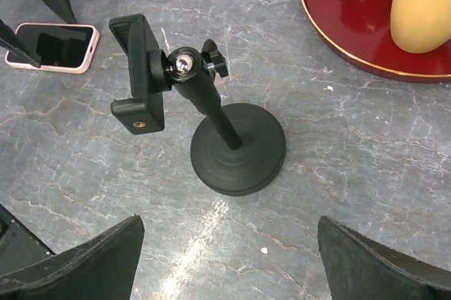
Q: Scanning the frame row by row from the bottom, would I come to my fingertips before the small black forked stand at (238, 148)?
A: Yes.
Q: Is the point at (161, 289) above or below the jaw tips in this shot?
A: Below.
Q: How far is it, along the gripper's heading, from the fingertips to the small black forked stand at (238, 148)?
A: 17.0 cm.
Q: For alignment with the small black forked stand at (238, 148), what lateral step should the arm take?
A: 0.8 cm right.
